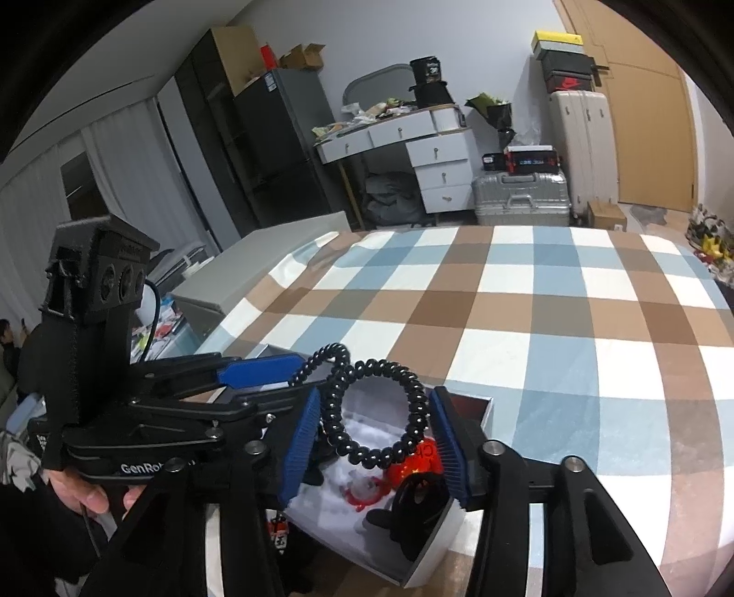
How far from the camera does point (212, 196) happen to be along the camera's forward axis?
2.43 meters

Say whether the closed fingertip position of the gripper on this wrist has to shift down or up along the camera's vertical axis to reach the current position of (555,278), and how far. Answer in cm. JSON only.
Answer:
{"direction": "up", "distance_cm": 8.3}

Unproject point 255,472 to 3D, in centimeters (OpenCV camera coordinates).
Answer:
(-3.3, 4.3, 6.5)

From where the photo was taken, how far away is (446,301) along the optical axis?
1.011ft

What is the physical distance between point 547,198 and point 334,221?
1020mm

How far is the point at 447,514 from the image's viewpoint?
90 millimetres

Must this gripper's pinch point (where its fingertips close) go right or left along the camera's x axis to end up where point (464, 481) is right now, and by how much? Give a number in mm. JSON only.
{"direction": "right", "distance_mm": 24}

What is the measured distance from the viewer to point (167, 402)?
0.333 feet

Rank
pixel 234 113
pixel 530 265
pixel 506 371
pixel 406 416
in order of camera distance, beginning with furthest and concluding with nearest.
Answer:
pixel 234 113 → pixel 530 265 → pixel 506 371 → pixel 406 416

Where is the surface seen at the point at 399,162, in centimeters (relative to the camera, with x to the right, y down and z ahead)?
(18.8, -116.8, 188.4)

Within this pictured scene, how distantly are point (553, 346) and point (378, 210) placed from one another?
71.18 inches

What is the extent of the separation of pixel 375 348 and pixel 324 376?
100 millimetres

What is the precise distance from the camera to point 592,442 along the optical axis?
0.13 meters

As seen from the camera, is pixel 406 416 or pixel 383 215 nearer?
pixel 406 416

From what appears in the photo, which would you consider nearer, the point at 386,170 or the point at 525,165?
the point at 525,165

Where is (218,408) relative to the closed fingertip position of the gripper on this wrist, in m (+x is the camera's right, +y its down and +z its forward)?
(-0.068, 0.002, -0.026)

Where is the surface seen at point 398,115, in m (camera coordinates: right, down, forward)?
(0.134, -1.147, 1.298)

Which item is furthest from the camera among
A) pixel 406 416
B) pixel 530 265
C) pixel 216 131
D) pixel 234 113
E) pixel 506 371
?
pixel 216 131

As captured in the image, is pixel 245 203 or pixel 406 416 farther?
pixel 245 203

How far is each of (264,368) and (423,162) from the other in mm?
1604

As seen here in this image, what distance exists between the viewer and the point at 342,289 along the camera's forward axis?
40.7 cm

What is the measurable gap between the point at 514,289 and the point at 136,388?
13.74 inches

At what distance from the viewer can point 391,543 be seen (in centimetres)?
13.0

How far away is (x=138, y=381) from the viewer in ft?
0.41

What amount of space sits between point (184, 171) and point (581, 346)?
3506 mm

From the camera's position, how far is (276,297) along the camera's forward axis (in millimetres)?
461

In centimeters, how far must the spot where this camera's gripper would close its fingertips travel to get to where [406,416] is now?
6.3
